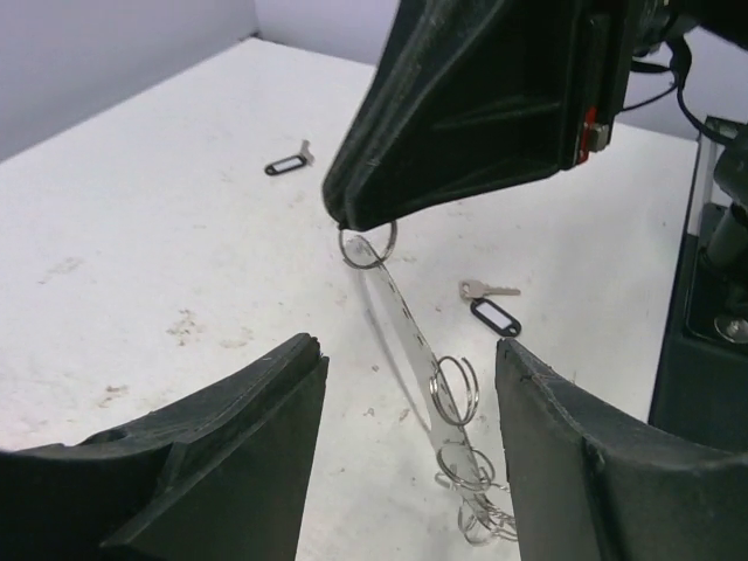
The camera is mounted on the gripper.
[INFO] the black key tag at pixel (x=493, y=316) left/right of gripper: right
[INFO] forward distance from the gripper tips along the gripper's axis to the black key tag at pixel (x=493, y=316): 16.5 cm
